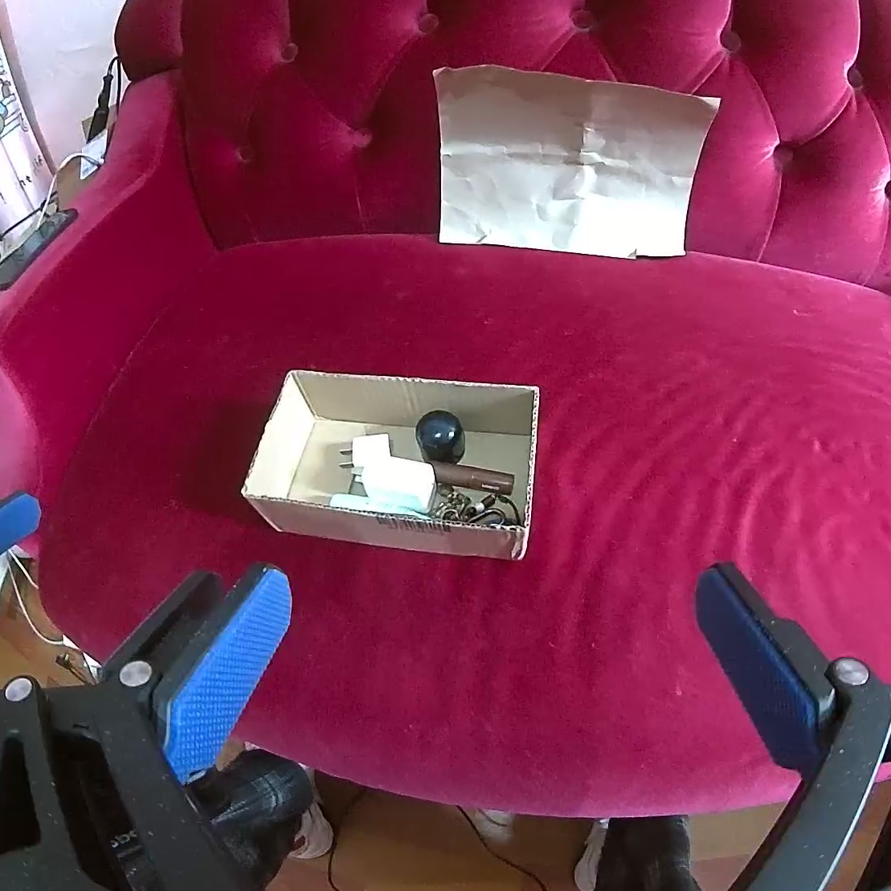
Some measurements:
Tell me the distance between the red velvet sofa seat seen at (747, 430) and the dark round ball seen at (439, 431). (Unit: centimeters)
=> 27.7 cm
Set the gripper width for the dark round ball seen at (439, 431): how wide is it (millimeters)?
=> 39 mm
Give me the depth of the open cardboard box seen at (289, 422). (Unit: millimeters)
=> 397 mm
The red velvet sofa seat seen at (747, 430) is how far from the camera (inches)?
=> 16.3 in
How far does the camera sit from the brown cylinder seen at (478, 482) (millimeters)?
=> 387 mm
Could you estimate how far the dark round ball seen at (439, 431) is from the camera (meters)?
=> 0.383 m
